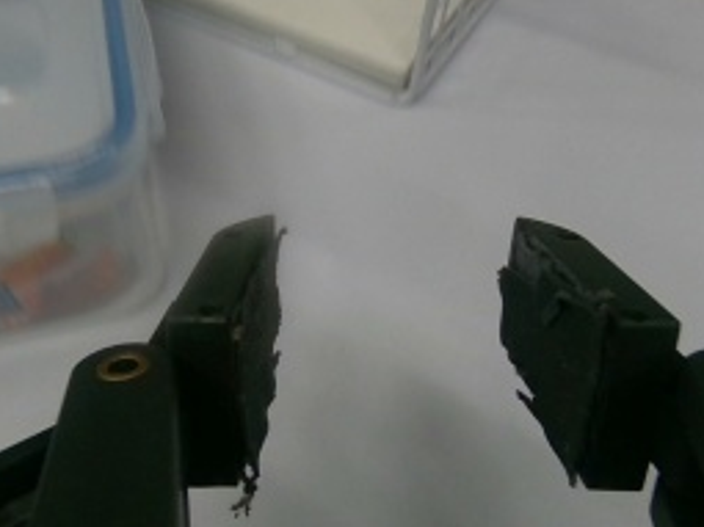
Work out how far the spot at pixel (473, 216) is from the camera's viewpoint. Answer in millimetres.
I'd estimate 215 mm.
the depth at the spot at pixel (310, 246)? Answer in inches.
Its depth is about 7.9 in.
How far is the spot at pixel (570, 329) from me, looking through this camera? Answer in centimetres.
About 8.0 cm.
